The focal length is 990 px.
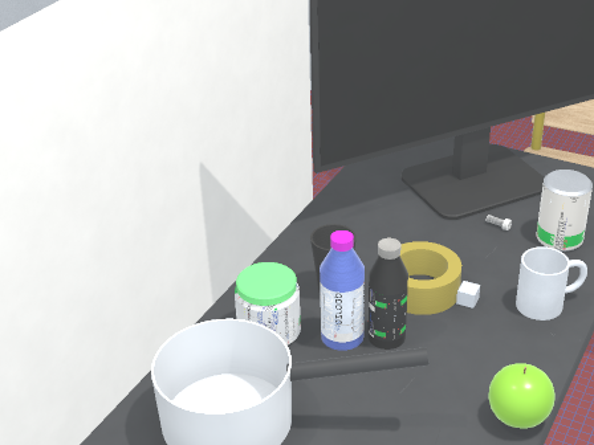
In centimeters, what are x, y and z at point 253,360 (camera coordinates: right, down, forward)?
(-5.7, 18.2, 130.9)

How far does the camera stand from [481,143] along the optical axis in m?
1.679

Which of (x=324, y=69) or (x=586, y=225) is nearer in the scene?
(x=324, y=69)

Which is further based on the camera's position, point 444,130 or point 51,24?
point 444,130

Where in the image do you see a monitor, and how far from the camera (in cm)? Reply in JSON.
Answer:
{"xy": [472, 29], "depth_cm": 153.2}

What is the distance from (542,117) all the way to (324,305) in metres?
1.541

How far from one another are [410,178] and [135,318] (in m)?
0.520

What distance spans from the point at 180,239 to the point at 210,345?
1.347ft

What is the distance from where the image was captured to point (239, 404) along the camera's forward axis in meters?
1.281

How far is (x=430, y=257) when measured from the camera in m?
1.479

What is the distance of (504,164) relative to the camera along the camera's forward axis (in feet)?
5.702

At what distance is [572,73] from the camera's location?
5.481ft

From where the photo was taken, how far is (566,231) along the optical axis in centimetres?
151.2

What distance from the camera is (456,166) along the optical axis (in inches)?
66.82

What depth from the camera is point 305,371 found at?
1.198 metres

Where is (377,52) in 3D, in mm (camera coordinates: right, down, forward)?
(119, -253, 1477)

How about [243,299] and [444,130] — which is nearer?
[243,299]

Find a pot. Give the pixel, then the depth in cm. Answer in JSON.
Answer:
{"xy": [239, 380], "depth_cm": 131.8}

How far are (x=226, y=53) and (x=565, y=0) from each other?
558mm

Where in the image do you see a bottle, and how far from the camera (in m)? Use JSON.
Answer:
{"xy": [342, 294], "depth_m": 1.310}
